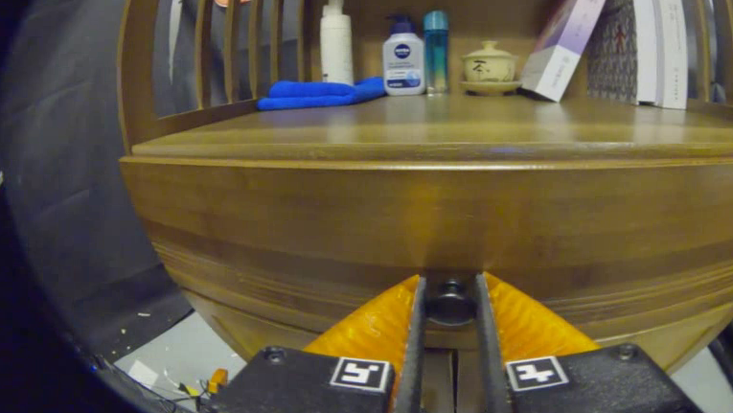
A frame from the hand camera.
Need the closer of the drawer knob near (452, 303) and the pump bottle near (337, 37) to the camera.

The drawer knob

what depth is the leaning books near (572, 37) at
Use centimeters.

21 cm

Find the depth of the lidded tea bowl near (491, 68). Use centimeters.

32 cm

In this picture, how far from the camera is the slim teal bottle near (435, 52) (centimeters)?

38 cm

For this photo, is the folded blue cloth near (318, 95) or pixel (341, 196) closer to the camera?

Pixel (341, 196)

